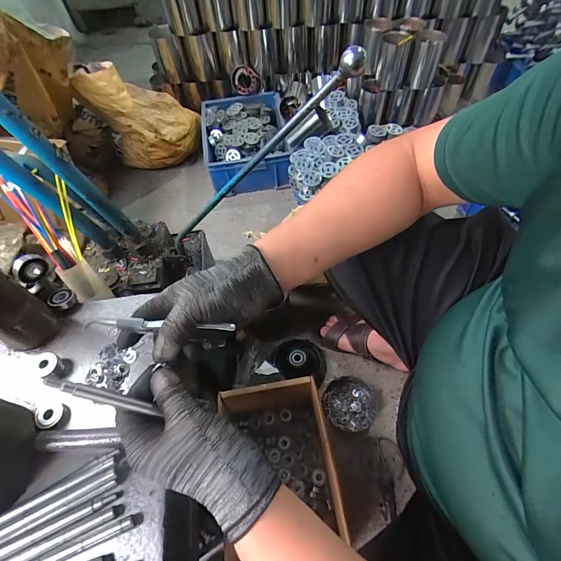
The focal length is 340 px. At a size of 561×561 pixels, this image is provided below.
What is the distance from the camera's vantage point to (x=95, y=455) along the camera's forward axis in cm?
37.4

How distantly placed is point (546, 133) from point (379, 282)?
0.878 feet

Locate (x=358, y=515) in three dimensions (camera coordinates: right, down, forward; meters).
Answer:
(0.163, 0.488, 0.698)

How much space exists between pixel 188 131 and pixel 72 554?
1.274 metres

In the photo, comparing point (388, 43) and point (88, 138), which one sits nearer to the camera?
point (388, 43)

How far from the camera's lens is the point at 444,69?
146.1 cm

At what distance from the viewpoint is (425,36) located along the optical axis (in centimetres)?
106.1

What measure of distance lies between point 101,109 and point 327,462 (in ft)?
3.931

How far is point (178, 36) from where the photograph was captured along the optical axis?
1.348 meters

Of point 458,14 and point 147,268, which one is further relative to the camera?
point 458,14

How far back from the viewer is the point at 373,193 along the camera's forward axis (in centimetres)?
37.0

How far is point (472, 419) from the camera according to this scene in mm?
323

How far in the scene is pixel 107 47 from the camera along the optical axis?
6.774ft

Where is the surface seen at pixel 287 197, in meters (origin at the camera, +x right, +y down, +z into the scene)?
(0.025, -0.301, 1.230)

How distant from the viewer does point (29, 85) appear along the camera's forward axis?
91.7cm

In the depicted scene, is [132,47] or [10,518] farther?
[132,47]

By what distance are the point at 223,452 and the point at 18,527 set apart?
0.772 feet

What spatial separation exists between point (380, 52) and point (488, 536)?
1.293 meters

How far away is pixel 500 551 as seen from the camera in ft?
0.953

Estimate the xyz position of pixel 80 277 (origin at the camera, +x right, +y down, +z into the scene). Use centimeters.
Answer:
(-31.2, -0.4, 53.2)

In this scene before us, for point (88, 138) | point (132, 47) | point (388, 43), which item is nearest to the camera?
point (388, 43)

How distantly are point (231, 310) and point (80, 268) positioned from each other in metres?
0.335

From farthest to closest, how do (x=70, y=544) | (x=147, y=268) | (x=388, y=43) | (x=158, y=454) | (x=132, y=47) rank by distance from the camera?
(x=132, y=47) → (x=388, y=43) → (x=147, y=268) → (x=70, y=544) → (x=158, y=454)
